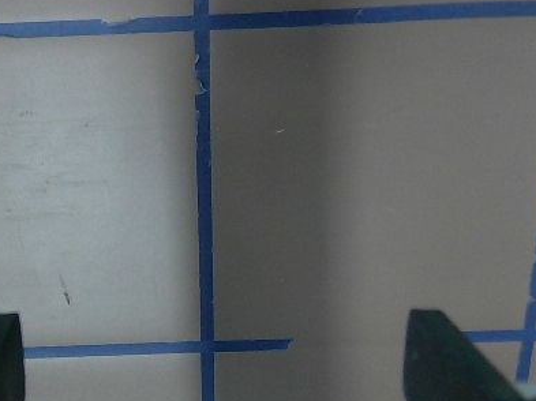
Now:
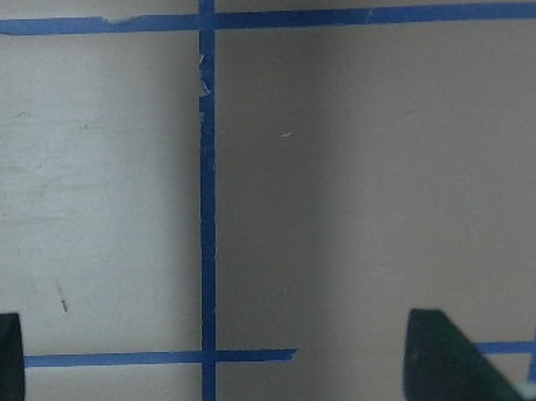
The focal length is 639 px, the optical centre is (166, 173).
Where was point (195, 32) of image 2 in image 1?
[191, 32]
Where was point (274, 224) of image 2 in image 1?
[269, 218]
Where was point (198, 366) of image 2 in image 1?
[197, 356]
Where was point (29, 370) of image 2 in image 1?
[32, 363]
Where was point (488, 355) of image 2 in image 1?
[479, 344]
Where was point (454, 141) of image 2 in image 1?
[443, 136]
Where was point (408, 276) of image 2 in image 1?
[400, 267]
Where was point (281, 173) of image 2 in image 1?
[275, 169]
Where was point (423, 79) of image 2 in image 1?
[411, 76]
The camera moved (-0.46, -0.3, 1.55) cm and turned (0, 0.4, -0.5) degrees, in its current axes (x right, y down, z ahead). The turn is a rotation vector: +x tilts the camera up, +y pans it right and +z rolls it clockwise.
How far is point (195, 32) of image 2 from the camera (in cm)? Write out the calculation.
Match in image 1: (191, 32)
Lens distortion: small
With the camera's turn undone = (191, 32) rotated by (0, -0.4, 0.5) degrees = (188, 32)
Shift in x = 188 − 195 = -7 px, too small to triangulate
Estimated depth ≈ 39.4 cm
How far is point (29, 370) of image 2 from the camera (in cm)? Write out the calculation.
Match in image 1: (32, 363)
Lens distortion: small
With the camera's turn undone = (32, 363) rotated by (0, -0.4, 0.5) degrees = (26, 362)
Shift in y = 362 − 370 = -8 px, too small to triangulate
Estimated depth ≈ 46.5 cm
